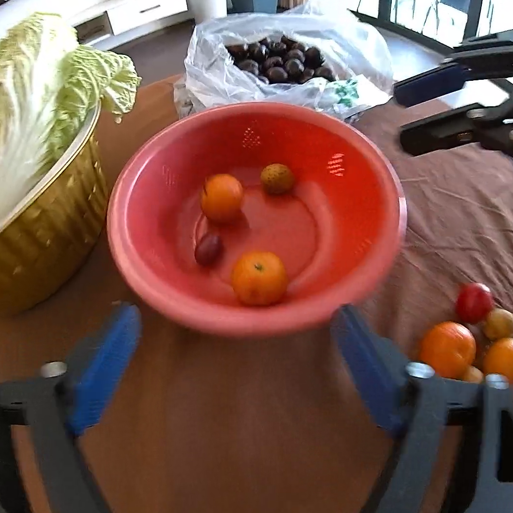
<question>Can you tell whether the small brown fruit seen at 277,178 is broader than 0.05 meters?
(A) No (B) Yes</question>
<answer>(A)</answer>
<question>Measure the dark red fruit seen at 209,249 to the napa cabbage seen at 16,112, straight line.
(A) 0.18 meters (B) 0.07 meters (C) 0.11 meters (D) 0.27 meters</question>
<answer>(A)</answer>
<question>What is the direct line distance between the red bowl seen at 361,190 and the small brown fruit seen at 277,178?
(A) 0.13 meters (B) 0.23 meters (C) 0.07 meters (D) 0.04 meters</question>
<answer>(C)</answer>
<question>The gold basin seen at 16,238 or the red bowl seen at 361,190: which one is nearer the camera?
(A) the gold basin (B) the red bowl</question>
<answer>(A)</answer>
